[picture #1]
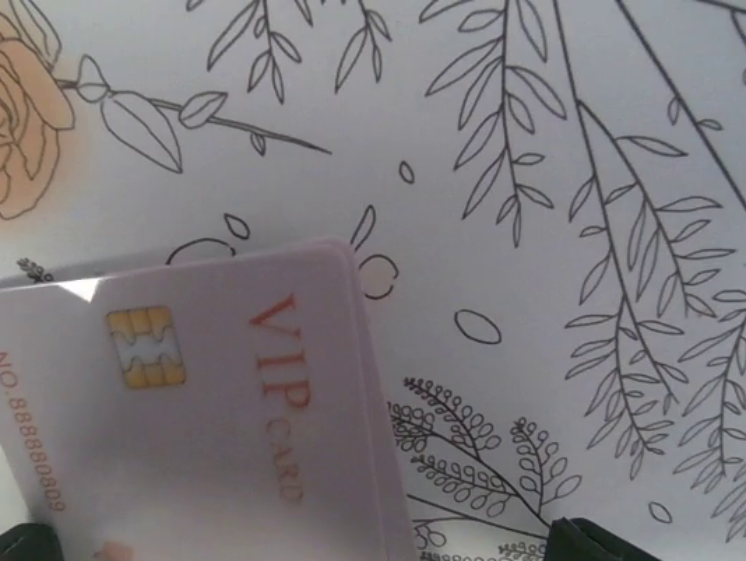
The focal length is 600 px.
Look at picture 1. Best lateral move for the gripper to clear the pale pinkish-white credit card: right.
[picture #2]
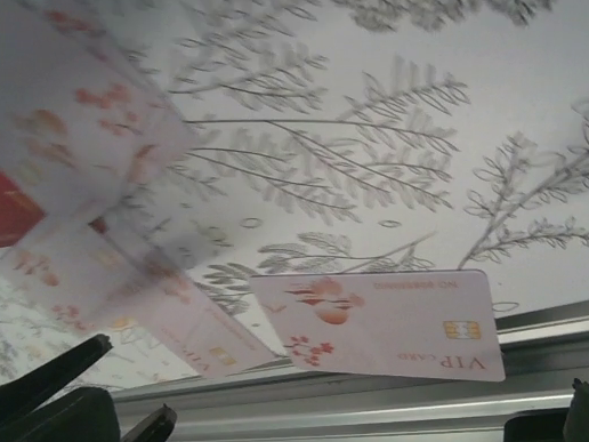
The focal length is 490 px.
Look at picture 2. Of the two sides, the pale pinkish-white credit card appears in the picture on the right.
